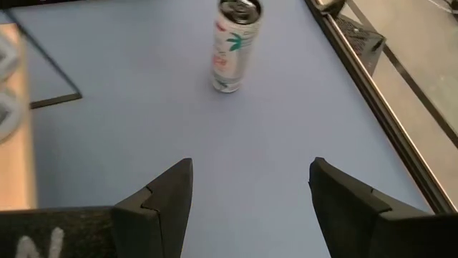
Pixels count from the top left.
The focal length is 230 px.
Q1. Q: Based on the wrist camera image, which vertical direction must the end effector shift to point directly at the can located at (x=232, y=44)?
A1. up

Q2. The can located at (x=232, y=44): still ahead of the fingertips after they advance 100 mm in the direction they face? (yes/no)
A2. yes

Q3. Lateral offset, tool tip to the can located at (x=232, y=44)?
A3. 9 mm to the left

